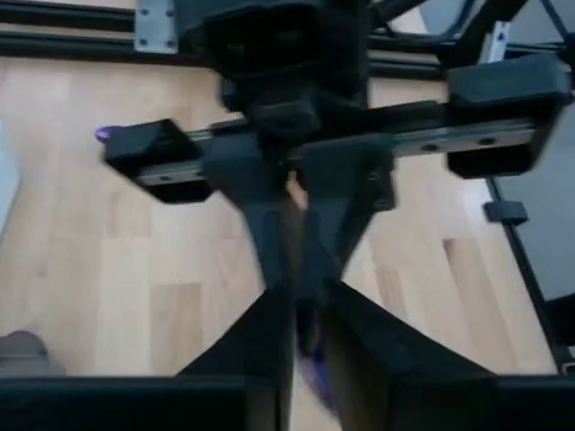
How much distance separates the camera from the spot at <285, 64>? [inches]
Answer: 5.5 inches
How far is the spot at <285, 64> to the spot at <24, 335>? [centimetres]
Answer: 25.6 centimetres
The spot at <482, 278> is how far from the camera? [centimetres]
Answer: 46.4 centimetres
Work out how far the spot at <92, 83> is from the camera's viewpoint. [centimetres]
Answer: 45.7 centimetres
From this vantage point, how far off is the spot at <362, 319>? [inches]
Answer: 3.1 inches
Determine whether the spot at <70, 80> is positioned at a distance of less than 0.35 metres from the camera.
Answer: No
